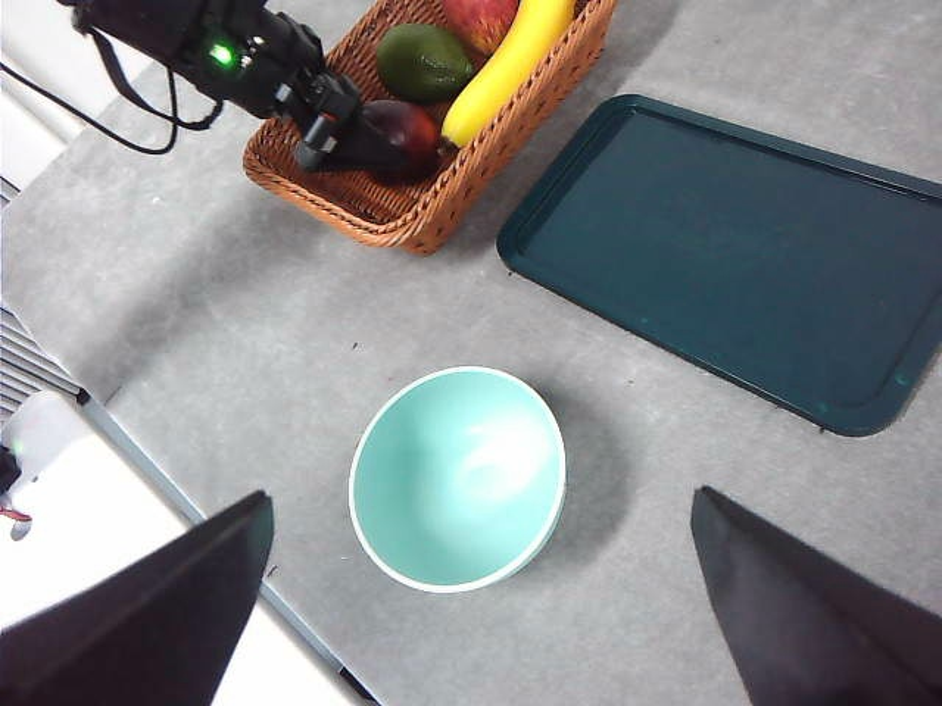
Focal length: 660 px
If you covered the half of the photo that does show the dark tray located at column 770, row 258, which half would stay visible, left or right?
Left.
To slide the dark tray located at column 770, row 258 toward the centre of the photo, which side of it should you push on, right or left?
Right.
